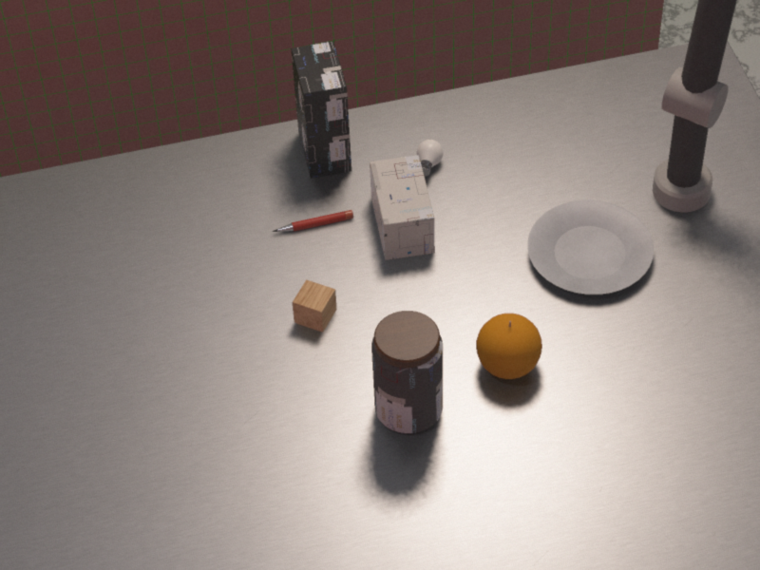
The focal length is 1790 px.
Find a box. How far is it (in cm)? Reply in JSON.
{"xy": [322, 109], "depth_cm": 241.7}
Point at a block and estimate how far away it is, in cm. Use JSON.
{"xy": [314, 305], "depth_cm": 230.9}
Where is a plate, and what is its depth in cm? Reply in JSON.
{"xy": [590, 247], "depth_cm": 241.0}
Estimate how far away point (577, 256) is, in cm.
240.0
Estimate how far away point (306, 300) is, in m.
2.314
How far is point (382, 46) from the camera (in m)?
2.879
